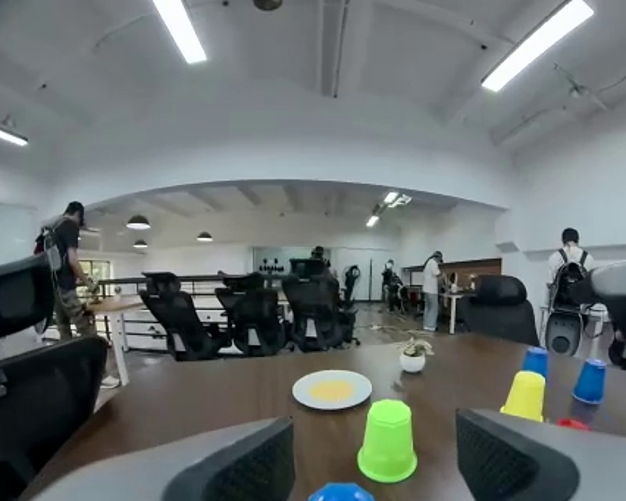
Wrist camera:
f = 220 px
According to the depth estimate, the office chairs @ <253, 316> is 175 cm from the camera.
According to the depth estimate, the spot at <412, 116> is 272 cm from the camera.
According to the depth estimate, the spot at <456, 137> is 265 cm from the camera.
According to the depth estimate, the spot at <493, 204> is 250 cm from the camera.
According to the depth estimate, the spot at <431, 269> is 346 cm from the camera.
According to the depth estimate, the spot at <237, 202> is 514 cm from the camera.
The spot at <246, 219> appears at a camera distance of 525 cm.
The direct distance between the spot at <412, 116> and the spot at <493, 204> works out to 166 cm.
